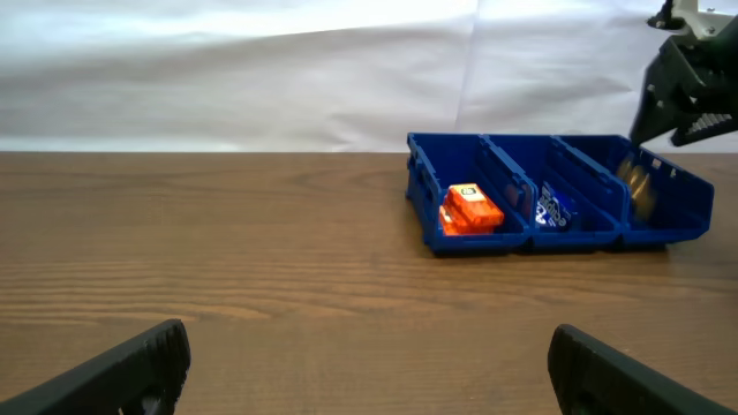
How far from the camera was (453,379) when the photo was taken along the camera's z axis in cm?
27.2

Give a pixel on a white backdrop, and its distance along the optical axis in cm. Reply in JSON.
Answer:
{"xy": [231, 69], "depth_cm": 53.2}

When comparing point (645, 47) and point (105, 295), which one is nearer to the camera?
point (105, 295)

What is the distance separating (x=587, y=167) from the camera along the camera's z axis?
0.421 meters

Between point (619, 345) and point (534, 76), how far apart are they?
16.17 inches

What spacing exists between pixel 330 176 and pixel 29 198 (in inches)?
14.80

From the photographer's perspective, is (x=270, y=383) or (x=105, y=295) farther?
(x=105, y=295)

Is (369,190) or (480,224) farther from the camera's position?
(369,190)

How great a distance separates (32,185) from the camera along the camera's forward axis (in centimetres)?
48.4

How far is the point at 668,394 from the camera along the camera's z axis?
6.1 cm

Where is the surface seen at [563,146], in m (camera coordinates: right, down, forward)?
(0.248, -0.076, 0.456)

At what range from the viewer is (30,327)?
29.5 cm

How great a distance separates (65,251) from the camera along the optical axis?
37.5 cm

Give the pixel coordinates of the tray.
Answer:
(646, 226)

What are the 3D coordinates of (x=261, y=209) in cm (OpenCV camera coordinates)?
(-12.2, 0.1, 45.9)

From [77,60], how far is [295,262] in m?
0.435

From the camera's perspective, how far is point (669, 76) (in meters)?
0.326

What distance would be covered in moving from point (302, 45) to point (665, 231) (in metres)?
0.493

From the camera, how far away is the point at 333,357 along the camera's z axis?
0.284 m
